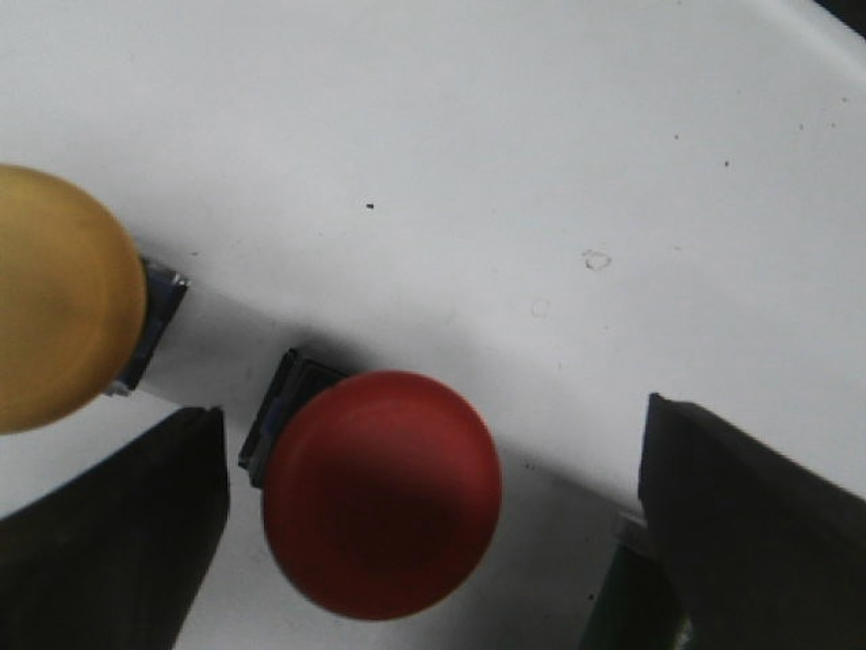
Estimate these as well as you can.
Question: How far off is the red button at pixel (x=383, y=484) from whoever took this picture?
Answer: 10.5 cm

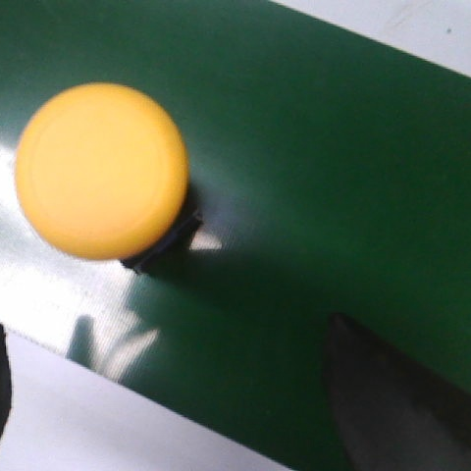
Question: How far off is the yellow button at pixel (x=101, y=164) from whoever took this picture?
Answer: 9.0 cm

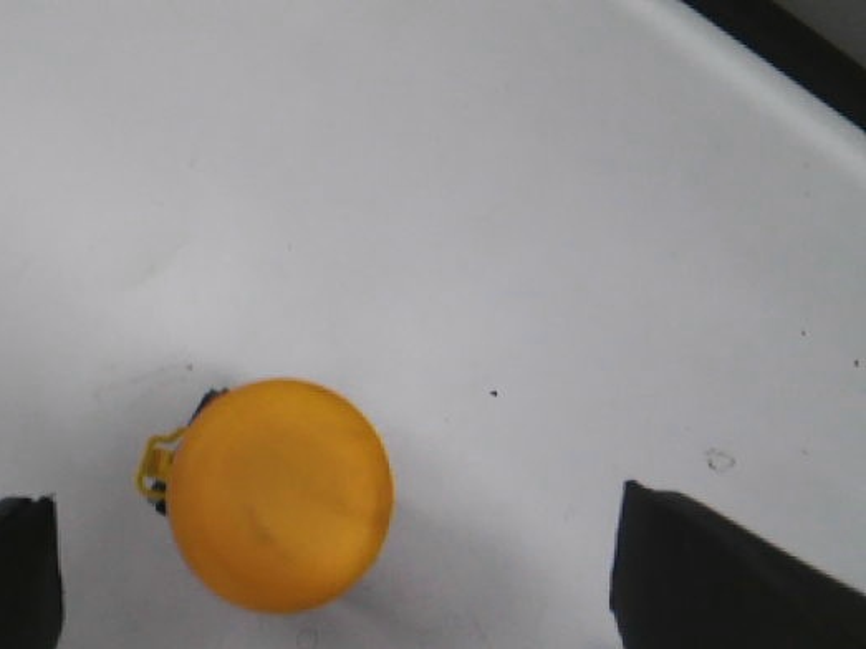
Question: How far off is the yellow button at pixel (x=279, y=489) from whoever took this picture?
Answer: 13.6 cm

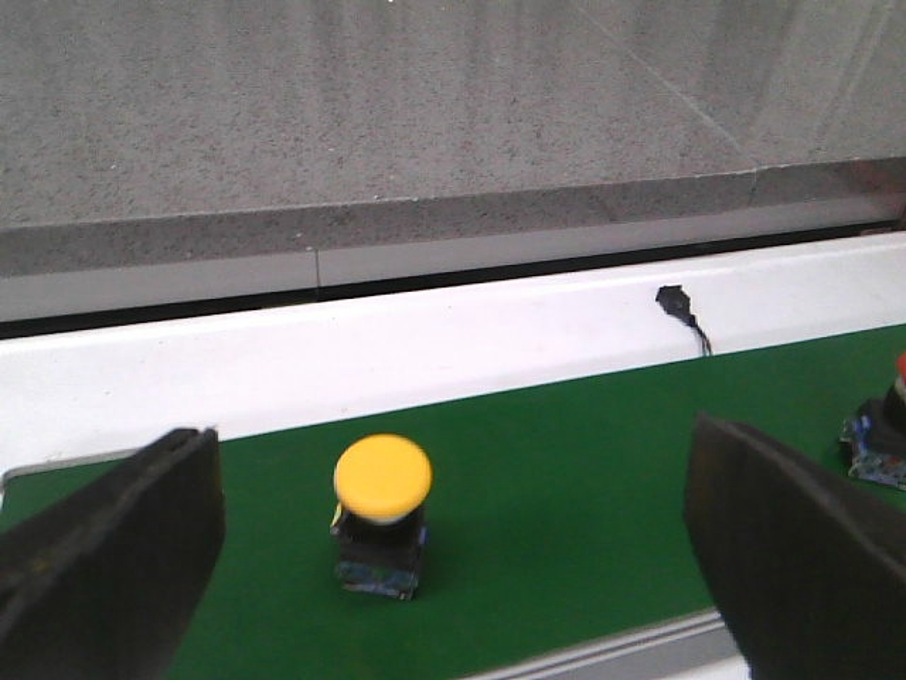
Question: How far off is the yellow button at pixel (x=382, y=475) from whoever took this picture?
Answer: 28.6 cm

